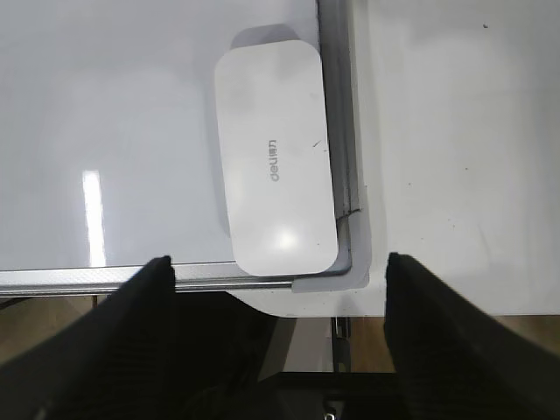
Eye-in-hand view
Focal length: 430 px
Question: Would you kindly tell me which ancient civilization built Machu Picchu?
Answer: Machu Picchu was built by the Inca civilization.

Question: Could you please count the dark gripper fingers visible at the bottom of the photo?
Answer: There are two dark gripper fingers visible.

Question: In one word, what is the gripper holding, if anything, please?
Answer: Nothing

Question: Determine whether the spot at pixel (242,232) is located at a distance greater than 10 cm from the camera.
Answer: yes

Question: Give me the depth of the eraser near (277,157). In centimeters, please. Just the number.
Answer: 23.5

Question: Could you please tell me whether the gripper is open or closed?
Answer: The gripper is open.

